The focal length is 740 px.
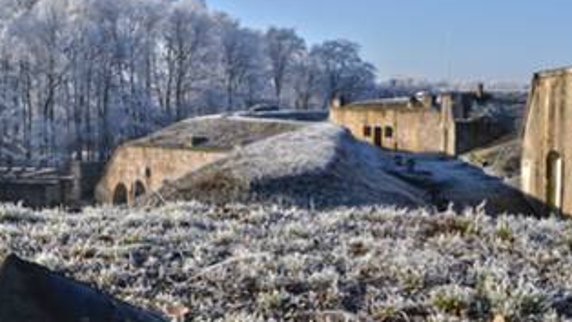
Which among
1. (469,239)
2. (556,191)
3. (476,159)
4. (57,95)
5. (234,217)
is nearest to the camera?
(469,239)

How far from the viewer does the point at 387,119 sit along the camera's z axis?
164ft

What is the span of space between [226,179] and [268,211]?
8097 millimetres

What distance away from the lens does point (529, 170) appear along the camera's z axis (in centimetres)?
2627

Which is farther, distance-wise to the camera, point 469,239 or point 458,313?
point 469,239

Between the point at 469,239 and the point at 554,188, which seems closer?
the point at 469,239

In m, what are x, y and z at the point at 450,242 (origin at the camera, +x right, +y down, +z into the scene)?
(1.78, 0.88, 7.81)

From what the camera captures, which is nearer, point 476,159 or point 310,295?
point 310,295

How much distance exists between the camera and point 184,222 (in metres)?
9.08

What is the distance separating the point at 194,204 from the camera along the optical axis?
35.5 feet

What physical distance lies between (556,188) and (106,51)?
56957mm

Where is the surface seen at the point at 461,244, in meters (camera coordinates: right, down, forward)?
(1.89, 0.90, 7.75)

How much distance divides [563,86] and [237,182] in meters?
11.9

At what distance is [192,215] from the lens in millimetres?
9573

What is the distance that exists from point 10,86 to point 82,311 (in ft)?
231

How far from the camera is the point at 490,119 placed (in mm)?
41590

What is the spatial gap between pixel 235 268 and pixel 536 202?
20.7 m

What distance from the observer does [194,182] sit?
726 inches

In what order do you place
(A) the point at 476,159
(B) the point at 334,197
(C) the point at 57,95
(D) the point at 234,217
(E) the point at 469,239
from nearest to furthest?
1. (E) the point at 469,239
2. (D) the point at 234,217
3. (B) the point at 334,197
4. (A) the point at 476,159
5. (C) the point at 57,95

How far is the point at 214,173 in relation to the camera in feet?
61.5

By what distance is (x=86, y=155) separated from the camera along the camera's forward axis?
69971mm

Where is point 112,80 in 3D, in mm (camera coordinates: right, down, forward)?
(-17424, -7973, 76407)

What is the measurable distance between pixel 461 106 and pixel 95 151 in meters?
39.4
